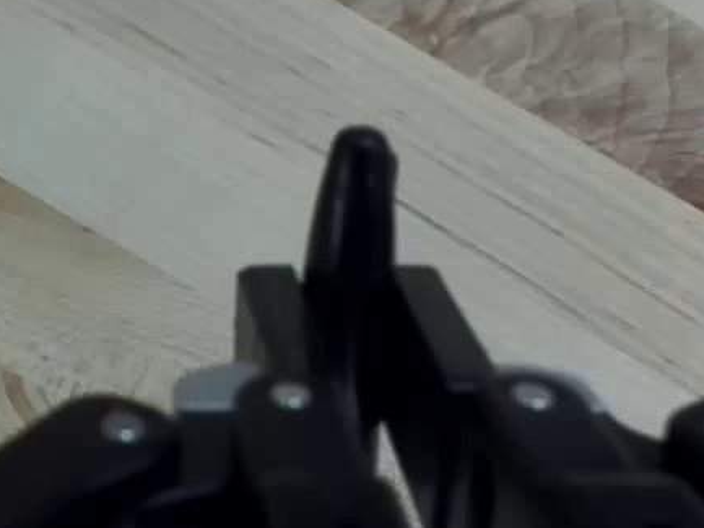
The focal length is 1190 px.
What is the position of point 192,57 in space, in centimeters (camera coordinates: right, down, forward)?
(-4.2, -5.4, 31.1)

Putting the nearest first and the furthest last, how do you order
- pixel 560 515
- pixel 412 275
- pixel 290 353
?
pixel 560 515
pixel 290 353
pixel 412 275

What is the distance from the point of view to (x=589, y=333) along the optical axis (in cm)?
32.9

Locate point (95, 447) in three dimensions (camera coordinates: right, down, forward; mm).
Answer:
(-25, 18, 114)

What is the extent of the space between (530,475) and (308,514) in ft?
0.08

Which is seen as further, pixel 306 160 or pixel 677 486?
pixel 306 160

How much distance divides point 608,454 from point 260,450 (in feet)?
0.11

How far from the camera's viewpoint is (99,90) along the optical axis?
307mm

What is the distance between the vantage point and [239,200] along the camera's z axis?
31.3 centimetres

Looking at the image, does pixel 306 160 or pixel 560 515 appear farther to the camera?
pixel 306 160

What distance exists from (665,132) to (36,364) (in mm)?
176

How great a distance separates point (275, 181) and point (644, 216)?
97mm

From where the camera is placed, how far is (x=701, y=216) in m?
0.33

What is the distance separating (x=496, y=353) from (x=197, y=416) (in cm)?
19.9

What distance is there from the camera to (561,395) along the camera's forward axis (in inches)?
5.36

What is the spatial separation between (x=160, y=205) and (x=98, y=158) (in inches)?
0.81

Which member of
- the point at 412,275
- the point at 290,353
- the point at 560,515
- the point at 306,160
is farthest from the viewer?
the point at 306,160

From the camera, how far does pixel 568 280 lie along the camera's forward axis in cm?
32.8

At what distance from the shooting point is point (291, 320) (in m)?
0.15

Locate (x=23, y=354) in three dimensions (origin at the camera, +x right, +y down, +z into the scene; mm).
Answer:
(-86, 24, 303)

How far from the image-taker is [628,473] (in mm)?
117

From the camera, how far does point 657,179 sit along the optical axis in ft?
1.09
